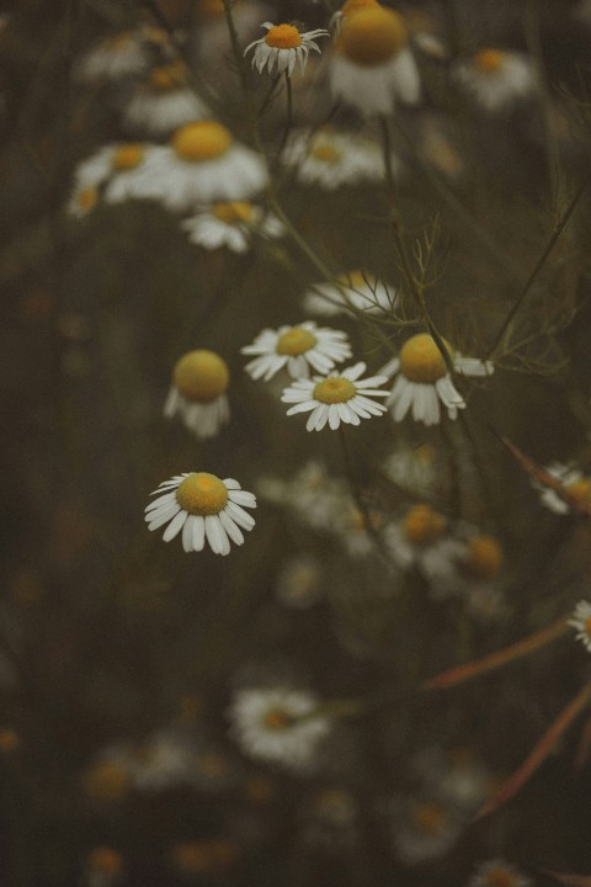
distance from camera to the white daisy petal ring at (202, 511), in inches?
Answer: 9.4
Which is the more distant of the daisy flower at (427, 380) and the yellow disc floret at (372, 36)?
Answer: daisy flower
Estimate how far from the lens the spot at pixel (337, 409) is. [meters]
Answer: 0.247
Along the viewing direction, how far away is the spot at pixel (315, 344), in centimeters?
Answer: 28.4
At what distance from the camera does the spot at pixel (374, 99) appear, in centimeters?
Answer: 20.8
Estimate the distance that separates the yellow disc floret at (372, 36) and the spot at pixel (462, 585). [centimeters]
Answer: 15.4
